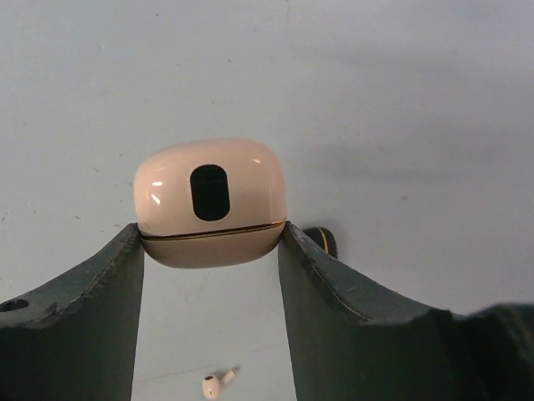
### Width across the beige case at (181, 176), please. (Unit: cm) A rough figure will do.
Approx. 5 cm

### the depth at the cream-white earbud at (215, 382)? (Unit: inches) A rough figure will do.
Approx. 13 in

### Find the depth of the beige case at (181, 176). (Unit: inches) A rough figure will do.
Approx. 5 in

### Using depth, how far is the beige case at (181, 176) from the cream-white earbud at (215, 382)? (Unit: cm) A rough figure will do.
Approx. 26 cm

